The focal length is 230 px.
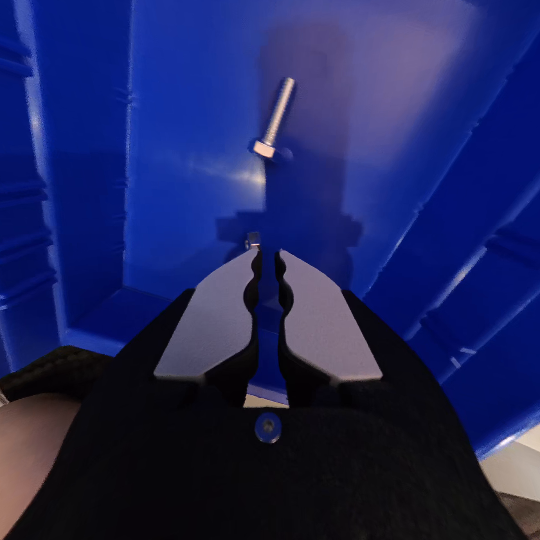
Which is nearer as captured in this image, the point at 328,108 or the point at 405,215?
the point at 328,108

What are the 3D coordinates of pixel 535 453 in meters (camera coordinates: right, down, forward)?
(0.356, 0.245, 0.303)

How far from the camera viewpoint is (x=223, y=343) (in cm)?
7.1

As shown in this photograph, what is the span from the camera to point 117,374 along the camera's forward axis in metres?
0.062

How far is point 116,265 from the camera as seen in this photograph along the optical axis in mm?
166

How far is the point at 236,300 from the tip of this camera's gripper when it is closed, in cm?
6.0

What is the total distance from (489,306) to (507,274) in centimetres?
1.4

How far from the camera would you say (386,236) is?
15.0cm

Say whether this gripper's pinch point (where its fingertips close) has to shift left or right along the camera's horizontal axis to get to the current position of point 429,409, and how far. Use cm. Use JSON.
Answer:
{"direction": "right", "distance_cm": 4.0}

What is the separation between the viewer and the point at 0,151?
8.2 centimetres

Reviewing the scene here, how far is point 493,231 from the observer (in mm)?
99

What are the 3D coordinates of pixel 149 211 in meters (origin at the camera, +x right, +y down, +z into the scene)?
(-0.082, -0.040, 0.154)

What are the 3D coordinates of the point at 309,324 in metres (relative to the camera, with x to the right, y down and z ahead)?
(0.014, 0.019, 0.079)

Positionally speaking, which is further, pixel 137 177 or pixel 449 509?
pixel 137 177

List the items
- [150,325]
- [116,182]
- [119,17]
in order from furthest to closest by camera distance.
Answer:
[116,182]
[119,17]
[150,325]

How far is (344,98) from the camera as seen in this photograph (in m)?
0.119

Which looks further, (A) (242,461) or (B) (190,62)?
(B) (190,62)

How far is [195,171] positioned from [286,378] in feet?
0.419

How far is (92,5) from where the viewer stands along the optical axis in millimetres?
92

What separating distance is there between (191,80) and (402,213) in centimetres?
14.3

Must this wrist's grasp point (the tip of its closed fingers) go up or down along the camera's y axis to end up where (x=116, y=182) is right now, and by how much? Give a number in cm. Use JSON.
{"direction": "up", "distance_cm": 4.3}

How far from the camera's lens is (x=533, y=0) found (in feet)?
0.324

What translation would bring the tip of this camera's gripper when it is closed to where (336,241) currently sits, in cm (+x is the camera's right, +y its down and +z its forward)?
(4.6, -1.0, 1.1)

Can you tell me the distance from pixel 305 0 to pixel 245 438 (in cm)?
17.0

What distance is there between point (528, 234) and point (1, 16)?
19.5 centimetres

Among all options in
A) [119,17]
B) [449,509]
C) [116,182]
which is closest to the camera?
[449,509]

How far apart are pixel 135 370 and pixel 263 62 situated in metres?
0.147
